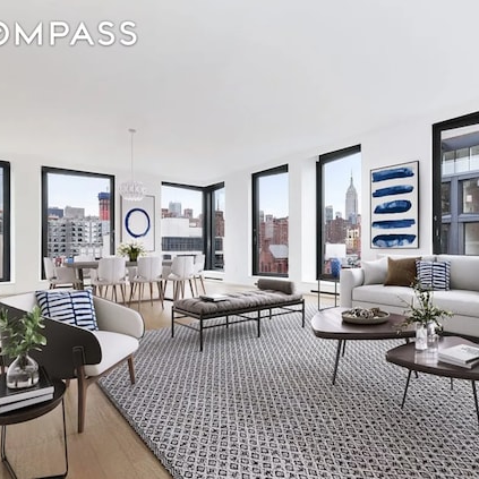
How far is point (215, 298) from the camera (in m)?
4.03
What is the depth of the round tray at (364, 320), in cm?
297.5
